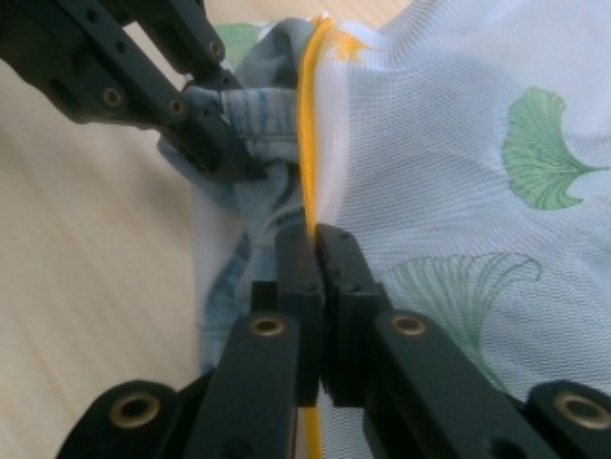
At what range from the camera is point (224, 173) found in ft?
0.528

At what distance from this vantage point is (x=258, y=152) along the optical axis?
6.47 inches

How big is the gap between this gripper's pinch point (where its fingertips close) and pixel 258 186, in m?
0.061

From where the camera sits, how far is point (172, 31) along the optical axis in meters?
0.153

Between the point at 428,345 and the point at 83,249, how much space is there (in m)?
0.161

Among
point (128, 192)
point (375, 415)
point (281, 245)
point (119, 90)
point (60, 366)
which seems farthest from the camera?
point (128, 192)

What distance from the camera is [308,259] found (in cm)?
8.8

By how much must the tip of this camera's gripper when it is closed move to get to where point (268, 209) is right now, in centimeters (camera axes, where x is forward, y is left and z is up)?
(4.8, 1.4, 1.4)

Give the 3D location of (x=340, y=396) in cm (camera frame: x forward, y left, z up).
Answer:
(7.9, -0.7, -3.2)

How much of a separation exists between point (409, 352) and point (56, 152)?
0.621 feet

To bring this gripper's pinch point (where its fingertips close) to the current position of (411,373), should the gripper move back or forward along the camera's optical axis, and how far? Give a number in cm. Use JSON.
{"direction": "back", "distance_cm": 5.3}

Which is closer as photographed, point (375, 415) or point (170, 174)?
point (375, 415)

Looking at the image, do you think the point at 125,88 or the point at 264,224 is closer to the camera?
the point at 125,88

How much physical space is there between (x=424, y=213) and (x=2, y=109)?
19.9cm

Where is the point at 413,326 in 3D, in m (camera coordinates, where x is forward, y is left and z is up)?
(0.072, -0.018, -0.016)

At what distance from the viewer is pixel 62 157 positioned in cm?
18.6

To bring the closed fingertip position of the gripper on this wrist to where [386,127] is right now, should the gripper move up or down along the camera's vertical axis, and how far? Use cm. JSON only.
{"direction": "up", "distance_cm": 4.7}

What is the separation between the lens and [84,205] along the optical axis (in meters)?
0.182

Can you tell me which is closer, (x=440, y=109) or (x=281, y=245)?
(x=281, y=245)

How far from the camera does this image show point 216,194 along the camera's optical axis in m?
0.179

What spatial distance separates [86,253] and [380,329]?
0.152 meters

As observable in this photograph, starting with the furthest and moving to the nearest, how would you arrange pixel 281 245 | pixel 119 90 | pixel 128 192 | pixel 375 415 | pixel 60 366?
1. pixel 128 192
2. pixel 60 366
3. pixel 119 90
4. pixel 281 245
5. pixel 375 415

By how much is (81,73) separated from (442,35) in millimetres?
139

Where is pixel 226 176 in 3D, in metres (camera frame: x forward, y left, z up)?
(0.163, 0.032, 0.021)

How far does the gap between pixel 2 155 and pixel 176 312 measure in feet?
0.354

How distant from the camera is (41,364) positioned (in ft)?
0.515

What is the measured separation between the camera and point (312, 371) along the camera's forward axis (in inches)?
3.01
